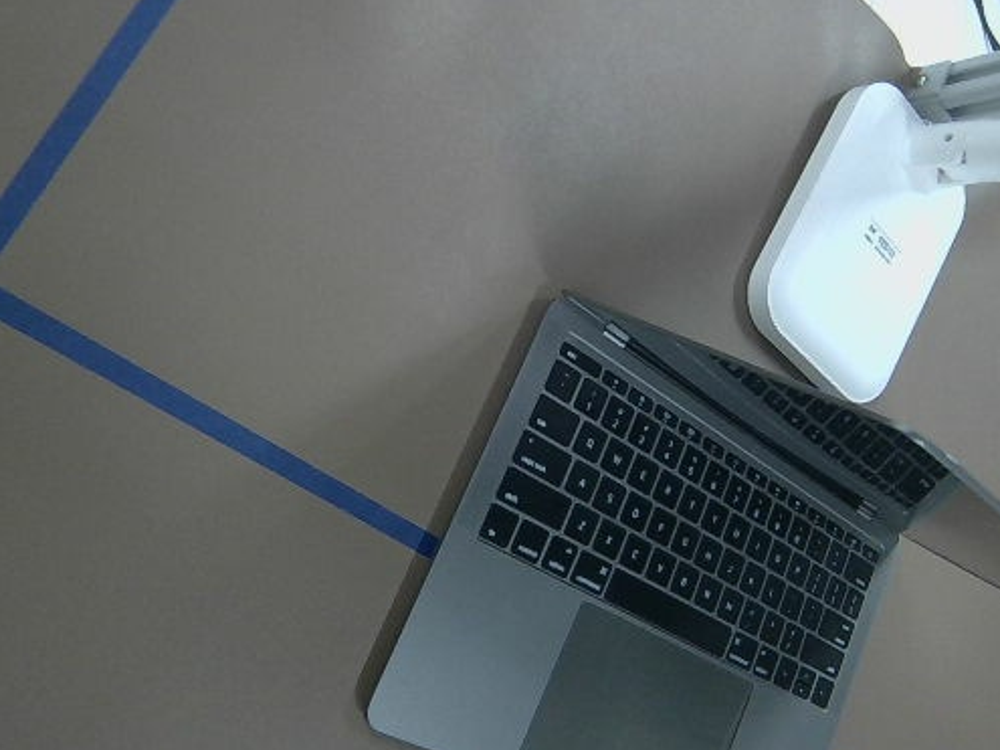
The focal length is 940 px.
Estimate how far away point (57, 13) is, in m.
0.328
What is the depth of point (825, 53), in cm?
54.1
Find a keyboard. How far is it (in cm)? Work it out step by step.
Location: (633, 504)
Opposite edges: (647, 621), (732, 449)
Span in pixels = √((732 − 647)² + (621 − 449)²) = 192 px
Real span ≈ 10.3 cm
Distance from the camera = focal length × real span / span in pixels = 940 × 10.3 / 192 = 50.4 cm
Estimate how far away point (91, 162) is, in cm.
33.7
